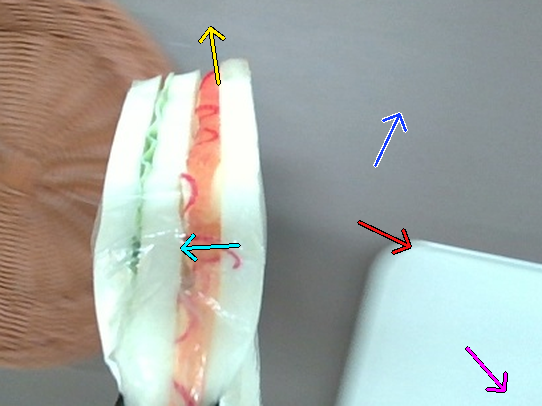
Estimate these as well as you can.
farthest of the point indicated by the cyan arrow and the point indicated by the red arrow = The point indicated by the red arrow.
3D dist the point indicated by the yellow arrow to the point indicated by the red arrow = 0.228 m.
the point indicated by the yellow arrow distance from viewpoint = 0.393 m.
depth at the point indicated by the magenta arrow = 0.433 m.
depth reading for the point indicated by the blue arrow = 0.405 m.
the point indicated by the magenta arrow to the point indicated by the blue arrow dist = 0.240 m.
